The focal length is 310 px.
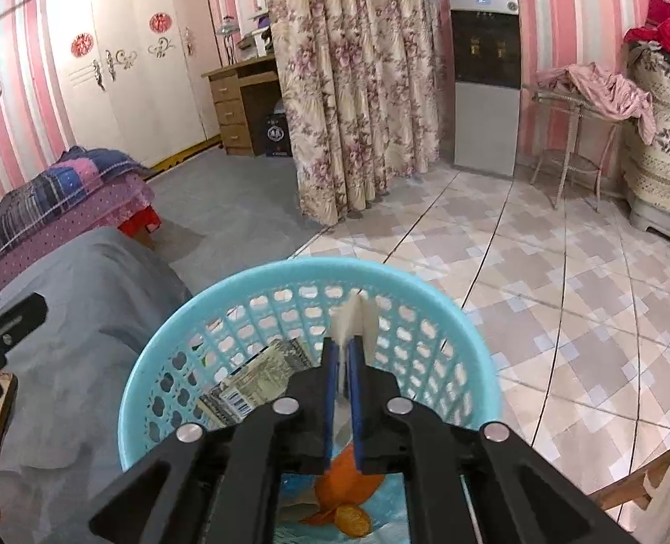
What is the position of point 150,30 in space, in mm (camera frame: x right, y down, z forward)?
(-1612, -2072, 1729)

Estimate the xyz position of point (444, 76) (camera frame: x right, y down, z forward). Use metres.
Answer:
(0.605, -1.081, 1.410)

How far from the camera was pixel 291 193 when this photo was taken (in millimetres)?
1577

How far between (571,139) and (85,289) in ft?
6.012

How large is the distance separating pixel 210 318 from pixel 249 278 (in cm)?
5.1

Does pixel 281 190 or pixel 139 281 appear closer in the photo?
pixel 139 281

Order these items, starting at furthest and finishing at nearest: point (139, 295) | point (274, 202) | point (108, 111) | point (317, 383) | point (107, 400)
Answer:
1. point (108, 111)
2. point (274, 202)
3. point (139, 295)
4. point (107, 400)
5. point (317, 383)

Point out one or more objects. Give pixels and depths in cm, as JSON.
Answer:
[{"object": "light blue plastic basket", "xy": [217, 316], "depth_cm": 26.4}, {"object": "printed wrapper", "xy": [258, 377], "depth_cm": 28.2}]

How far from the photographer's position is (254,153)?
2180 millimetres

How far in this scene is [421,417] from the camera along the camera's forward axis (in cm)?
7.3

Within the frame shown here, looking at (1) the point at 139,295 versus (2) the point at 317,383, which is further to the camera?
(1) the point at 139,295

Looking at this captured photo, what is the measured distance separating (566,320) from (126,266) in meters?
1.043

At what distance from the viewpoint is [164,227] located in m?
1.509

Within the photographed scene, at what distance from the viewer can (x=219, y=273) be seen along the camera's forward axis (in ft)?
3.678

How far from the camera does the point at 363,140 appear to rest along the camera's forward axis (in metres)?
1.098

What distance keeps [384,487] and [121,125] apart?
2850 millimetres

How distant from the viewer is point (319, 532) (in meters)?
0.262

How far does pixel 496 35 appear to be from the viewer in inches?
40.40
